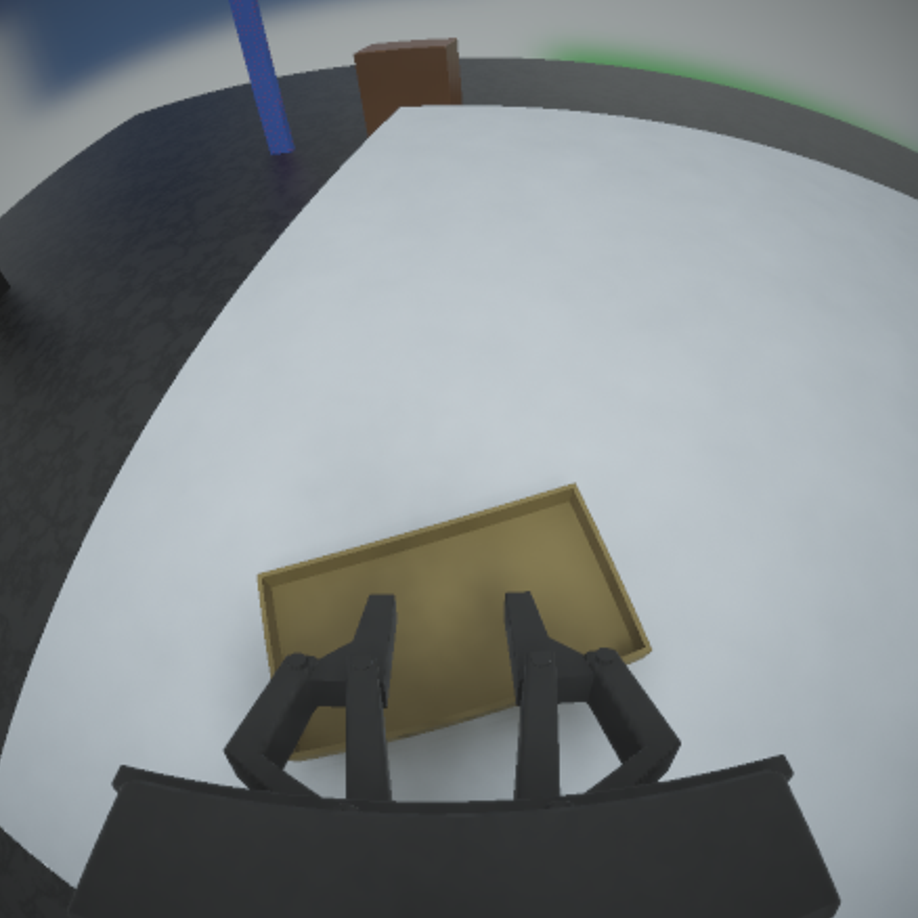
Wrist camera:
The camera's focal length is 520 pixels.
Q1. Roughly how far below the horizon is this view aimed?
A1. 55°.

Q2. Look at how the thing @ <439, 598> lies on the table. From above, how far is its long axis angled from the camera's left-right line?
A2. 17°.

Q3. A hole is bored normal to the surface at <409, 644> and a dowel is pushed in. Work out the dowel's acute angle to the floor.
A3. 90°.

